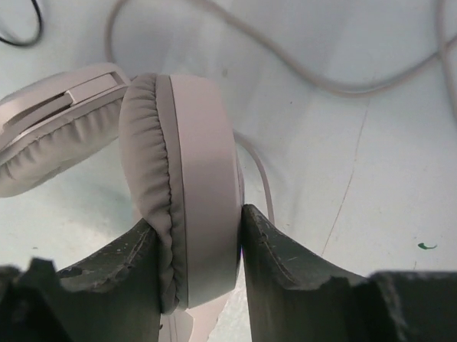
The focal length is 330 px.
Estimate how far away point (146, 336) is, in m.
0.091
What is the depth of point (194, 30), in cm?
26.0
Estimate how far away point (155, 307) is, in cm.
10.6
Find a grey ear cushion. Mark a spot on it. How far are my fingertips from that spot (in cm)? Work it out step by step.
Where the fingertips would meet: pixel (204, 211), depth ≈ 14.9 cm
Grey ear cushion: pixel (149, 144), depth ≈ 11.9 cm
Forward = object depth - fingertip depth = 11.9 - 14.9 = -3.0 cm
Right of the fingertips ≈ -1.9 cm
Down from the fingertips ≈ -2.8 cm
Straight-line distance = √(forward² + right² + down²) = √((-3.0)² + (-1.9)² + (-2.8)²) = 4.5 cm
